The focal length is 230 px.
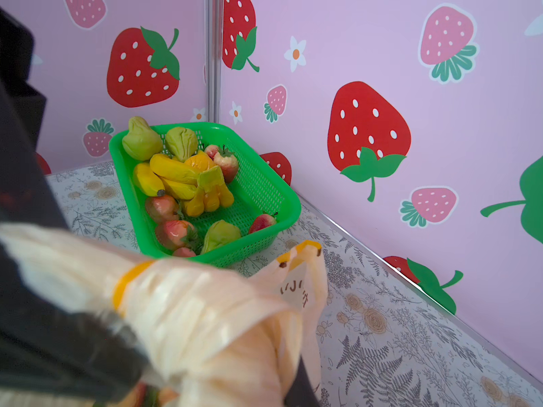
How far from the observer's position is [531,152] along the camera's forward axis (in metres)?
0.299

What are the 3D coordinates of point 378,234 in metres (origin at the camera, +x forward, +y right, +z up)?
(0.497, 0.235, -0.063)

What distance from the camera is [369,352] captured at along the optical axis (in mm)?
345

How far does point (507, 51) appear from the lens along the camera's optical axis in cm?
28.4

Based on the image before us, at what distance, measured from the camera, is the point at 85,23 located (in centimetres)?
46.0

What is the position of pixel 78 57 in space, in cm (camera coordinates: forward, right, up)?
(47.9, -40.4, 28.7)

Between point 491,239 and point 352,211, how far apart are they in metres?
0.239

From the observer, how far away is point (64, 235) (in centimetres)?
5.3

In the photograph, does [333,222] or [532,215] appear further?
[333,222]

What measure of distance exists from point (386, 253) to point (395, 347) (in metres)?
0.187

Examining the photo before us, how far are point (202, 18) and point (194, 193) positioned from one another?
485mm

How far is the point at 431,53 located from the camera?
13.27 inches

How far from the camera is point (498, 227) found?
348mm

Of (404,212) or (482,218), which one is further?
(404,212)

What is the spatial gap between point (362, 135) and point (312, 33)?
0.223m

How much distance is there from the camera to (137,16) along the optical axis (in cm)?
51.0

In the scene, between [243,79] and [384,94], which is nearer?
[384,94]
